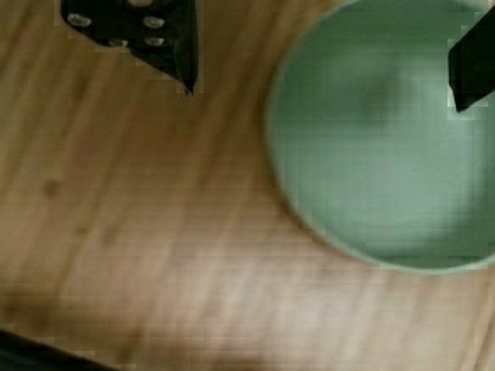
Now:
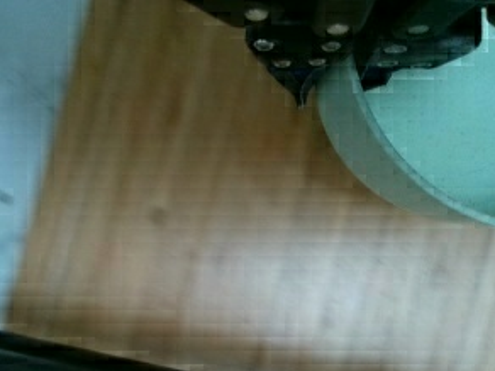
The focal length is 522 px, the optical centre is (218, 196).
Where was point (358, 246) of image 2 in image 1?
[247, 239]
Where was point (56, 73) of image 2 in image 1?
out of view
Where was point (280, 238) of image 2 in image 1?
[172, 222]
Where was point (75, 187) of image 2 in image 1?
out of view
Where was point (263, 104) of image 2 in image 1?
[171, 88]
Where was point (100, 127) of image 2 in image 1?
[6, 93]
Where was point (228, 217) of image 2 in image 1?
[122, 197]
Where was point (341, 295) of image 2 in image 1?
[225, 286]
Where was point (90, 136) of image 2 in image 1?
out of view
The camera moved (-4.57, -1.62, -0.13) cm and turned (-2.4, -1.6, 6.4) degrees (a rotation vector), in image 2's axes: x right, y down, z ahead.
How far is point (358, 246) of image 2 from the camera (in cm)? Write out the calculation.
Match in image 1: (247, 239)
Lens distortion: small
Corrected for the turn = (247, 239) rotated by (2.4, 1.6, -6.4) degrees = (265, 213)
Disparity in x = 265 - 358 = -93 px
Pixels from centre = 265 - 218 = 47 px
Depth = (focal length * move right - pixels from centre * move ahead) / disparity = (522 * (-4.57) - 47 * (-0.13)) / (-93) = (-2385.54 - (-6.11)) / (-93) = -2379.43 / (-93) = 25.6 cm
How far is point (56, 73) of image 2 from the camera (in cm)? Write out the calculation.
Match in image 1: out of view, so can't triangulate
Depth ~ 28.9 cm
